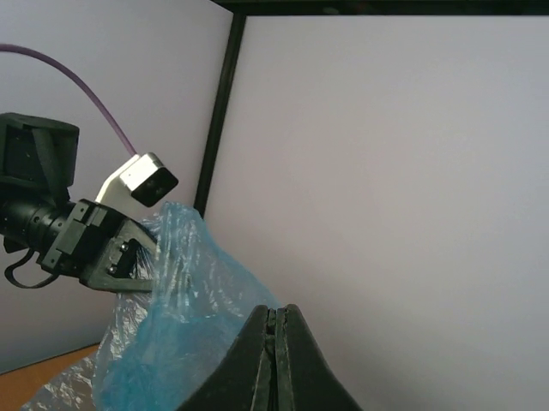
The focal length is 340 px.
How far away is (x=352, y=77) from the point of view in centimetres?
71.5

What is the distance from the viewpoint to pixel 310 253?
79.0cm

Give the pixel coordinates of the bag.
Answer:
(179, 333)

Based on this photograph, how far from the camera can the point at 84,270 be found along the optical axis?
11.08 inches

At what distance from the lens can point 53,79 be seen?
67.1cm

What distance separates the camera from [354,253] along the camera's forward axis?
716mm

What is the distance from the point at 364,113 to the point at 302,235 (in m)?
0.308

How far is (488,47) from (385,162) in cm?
25.2

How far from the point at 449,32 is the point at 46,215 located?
0.673 meters

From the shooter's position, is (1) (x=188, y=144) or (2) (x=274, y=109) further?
(1) (x=188, y=144)

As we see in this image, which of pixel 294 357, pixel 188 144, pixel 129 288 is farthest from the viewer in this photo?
pixel 188 144

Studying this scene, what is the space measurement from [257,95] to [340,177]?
33.9 cm

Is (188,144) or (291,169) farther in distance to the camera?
(188,144)

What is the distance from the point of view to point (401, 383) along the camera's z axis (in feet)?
2.148

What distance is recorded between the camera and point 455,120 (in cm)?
58.8

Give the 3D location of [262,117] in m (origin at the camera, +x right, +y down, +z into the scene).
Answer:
(-0.032, -0.227, 0.885)

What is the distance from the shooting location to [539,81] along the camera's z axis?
0.511m

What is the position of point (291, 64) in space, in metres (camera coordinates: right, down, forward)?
(0.042, -0.341, 0.819)
